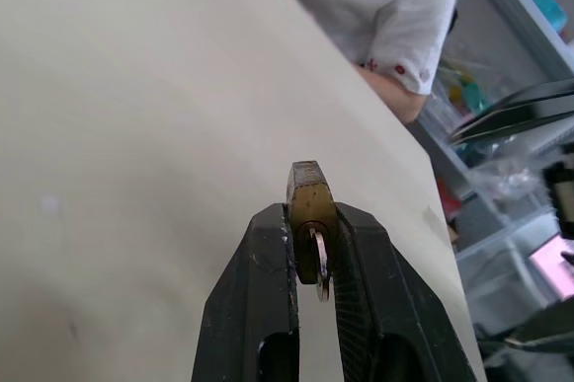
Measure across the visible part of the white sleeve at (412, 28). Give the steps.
Real size: about 13.0 cm
Edge pixels: (377, 19), (444, 38)
Apparent size = sqrt((444 - 377)^2 + (38 - 19)^2) = 70 px
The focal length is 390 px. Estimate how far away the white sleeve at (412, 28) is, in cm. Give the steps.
Depth = focal length * real size / apparent size = 390 * 13.0 / 70 = 72.4 cm
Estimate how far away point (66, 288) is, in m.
0.103
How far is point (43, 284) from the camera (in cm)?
9.9
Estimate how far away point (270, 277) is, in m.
0.067
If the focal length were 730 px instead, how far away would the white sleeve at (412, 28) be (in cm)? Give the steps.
Depth = focal length * real size / apparent size = 730 * 13.0 / 70 = 135.6 cm
